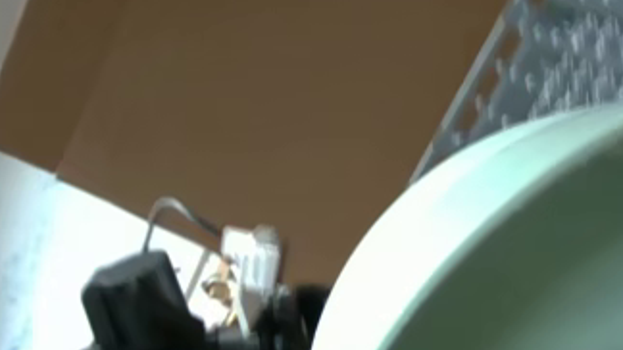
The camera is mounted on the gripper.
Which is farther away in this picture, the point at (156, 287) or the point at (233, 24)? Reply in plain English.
The point at (233, 24) is further.

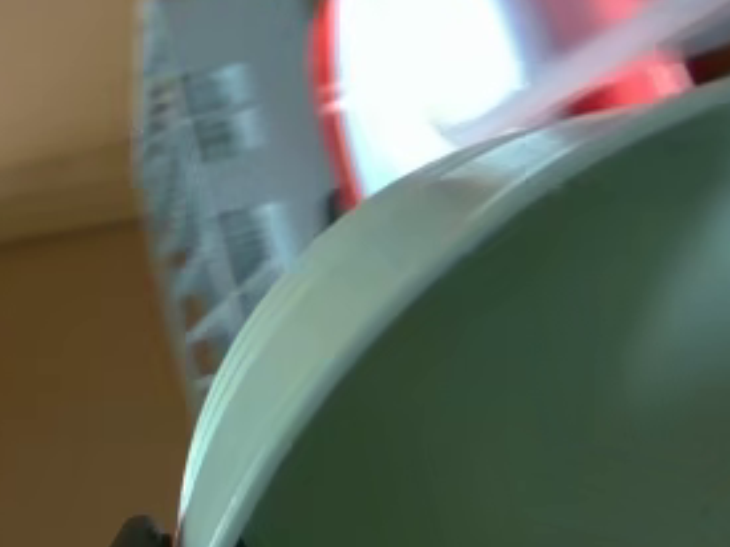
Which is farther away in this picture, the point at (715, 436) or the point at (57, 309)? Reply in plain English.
The point at (57, 309) is further.

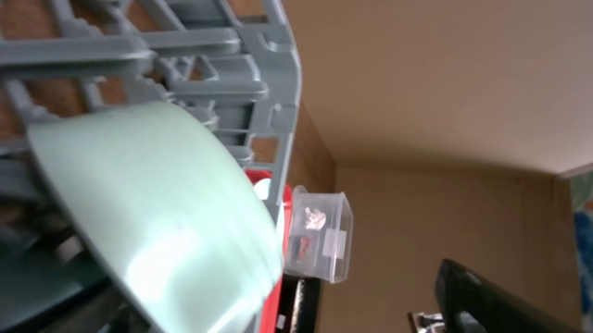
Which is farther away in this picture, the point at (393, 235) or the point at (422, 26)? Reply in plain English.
The point at (393, 235) is further.

